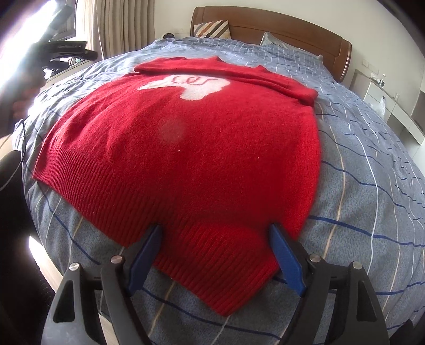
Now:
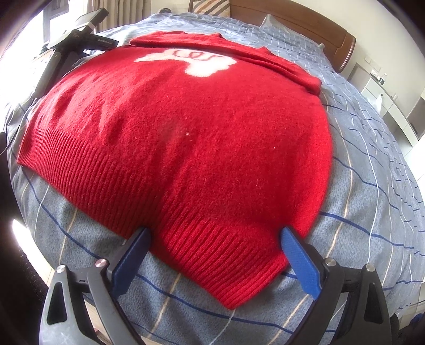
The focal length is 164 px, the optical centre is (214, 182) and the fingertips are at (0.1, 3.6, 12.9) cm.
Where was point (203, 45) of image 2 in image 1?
[200, 69]
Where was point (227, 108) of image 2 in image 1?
[215, 126]
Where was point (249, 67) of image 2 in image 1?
[241, 87]
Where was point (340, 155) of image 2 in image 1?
[332, 159]
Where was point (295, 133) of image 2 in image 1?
[281, 143]
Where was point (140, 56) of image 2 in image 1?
[142, 84]
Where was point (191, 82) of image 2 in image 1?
[185, 106]
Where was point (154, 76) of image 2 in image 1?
[152, 103]
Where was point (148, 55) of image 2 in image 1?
[149, 83]
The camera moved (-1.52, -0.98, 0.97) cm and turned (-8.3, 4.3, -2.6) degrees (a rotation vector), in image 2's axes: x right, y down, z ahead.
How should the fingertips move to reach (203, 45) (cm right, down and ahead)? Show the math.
Same point in image 1: (200, 69)
Lens distortion: too large to triangulate
Depth by eye ≈ 19.5 cm
Right of the camera ≈ -1.7 cm
Down from the camera ≈ -22.3 cm
Offset = (right, down, depth) − fingertips = (-1.7, -22.3, 19.5) − (0.1, 3.6, 12.9) = (-1.8, -25.9, 6.6) cm
Would closing now pinch that exact spot? no
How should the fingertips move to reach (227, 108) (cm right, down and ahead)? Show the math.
Same point in image 1: (215, 126)
Lens distortion: small
With the camera's turn undone = (215, 126) rotated by (8.3, -4.3, 2.6) degrees = (206, 98)
Shift in x = 206 − 227 = -21 px
Pixels from centre = 206 − 214 = -8 px
Depth = (focal length × move right − pixels from centre × move ahead) / shift = (164 × (-1.52) − (-8) × 0.97) / (-21) = (-249.28 − (-7.76)) / (-21) = -241.52 / (-21) = 11.5 cm
Right of the camera ≈ 1.0 cm
Down from the camera ≈ -5.7 cm
Offset = (right, down, depth) − fingertips = (1.0, -5.7, 11.5) − (0.1, 3.6, 12.9) = (0.9, -9.3, -1.4) cm
Would closing now pinch that exact spot? no
